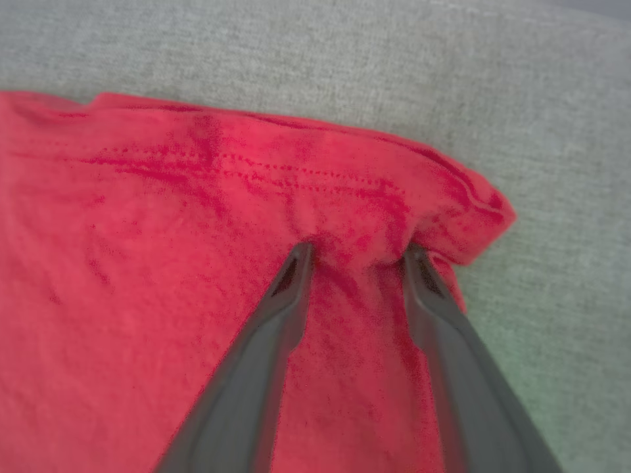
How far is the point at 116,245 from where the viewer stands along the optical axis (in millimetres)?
133

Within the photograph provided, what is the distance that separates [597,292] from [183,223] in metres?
0.146

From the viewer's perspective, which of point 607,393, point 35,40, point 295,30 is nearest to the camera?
point 607,393

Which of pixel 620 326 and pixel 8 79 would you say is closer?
pixel 620 326

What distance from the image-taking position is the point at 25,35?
0.146m

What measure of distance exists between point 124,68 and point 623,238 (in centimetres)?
19.5

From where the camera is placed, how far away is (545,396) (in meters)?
0.095

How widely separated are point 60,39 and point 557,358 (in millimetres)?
231

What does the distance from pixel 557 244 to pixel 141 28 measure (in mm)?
177

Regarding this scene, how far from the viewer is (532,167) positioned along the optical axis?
0.097 metres

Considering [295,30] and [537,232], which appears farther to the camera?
[295,30]

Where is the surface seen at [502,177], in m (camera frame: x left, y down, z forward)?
(-0.062, -0.020, 0.100)

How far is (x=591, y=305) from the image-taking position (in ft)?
0.306

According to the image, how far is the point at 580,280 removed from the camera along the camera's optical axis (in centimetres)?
9.4

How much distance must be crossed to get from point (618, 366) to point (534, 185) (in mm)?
64

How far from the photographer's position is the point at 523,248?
98 millimetres

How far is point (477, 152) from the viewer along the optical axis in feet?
0.335

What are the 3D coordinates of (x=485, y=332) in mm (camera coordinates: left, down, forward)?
(-56, 32, 100)

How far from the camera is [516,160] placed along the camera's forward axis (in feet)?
0.323

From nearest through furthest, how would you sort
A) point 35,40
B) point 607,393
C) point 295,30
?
1. point 607,393
2. point 295,30
3. point 35,40

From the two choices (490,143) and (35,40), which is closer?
(490,143)

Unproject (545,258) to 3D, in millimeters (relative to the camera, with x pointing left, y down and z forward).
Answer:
(-75, 7, 96)
